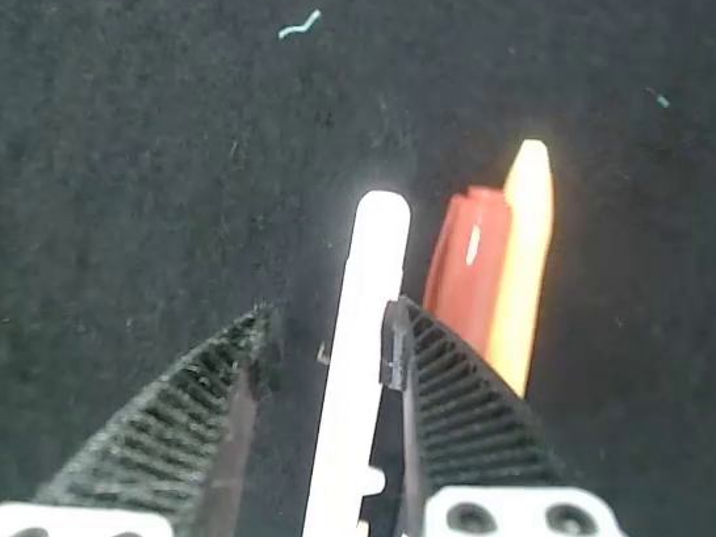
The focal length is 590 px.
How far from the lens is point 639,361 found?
0.486 ft

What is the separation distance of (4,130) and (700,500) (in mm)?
189

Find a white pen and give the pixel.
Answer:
[359, 321]

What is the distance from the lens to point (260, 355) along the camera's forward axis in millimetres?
114

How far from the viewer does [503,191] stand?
0.134 meters

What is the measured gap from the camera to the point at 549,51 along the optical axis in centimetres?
12.7

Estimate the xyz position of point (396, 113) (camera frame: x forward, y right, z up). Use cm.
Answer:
(12.8, 0.8, 3.3)

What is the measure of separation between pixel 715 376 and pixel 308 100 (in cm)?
11.8

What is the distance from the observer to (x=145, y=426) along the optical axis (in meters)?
0.092

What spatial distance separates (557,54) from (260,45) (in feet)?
0.206

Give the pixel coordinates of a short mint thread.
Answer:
[297,28]

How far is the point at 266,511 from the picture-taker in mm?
150

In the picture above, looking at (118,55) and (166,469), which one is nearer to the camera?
(166,469)

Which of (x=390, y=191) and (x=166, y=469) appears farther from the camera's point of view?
(x=390, y=191)

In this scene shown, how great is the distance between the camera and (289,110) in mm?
126

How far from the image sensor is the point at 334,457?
0.446 ft

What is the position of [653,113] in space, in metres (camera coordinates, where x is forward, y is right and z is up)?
(0.133, 0.064, 0.034)

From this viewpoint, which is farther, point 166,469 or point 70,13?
point 70,13

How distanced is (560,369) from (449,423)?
0.199ft
